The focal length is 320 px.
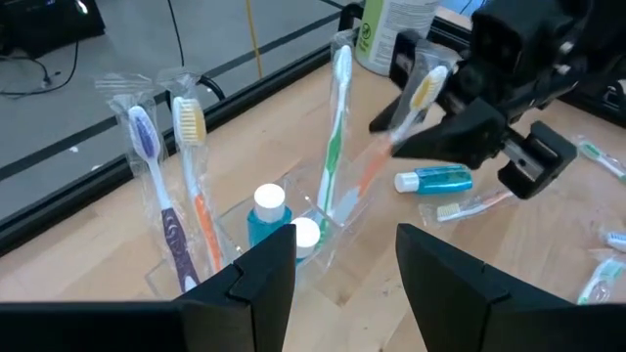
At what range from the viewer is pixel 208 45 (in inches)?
80.15

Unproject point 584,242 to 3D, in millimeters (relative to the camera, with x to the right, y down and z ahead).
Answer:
(302, 72, 352)

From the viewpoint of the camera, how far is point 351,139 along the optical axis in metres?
0.42

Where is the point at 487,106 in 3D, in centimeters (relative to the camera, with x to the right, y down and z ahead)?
(12.5, -5.3, 22.9)

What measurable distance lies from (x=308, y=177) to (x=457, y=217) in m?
0.17

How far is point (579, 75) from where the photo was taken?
0.28 meters

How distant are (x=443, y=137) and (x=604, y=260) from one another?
263 millimetres

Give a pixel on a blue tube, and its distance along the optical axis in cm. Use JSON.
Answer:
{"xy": [436, 180], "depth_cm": 36.2}

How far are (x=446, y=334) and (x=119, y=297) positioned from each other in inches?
11.00

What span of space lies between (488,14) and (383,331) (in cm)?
25.9

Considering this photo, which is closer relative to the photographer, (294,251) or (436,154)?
(294,251)

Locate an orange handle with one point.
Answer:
(377,160)

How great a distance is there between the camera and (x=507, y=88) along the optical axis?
0.24 metres

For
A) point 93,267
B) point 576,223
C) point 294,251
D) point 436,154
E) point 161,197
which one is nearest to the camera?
point 294,251

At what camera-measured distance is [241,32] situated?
7.139 feet

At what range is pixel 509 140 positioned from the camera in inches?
9.33

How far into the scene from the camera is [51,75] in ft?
5.53

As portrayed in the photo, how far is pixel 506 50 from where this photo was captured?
224 mm

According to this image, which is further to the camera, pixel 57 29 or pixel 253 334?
pixel 57 29
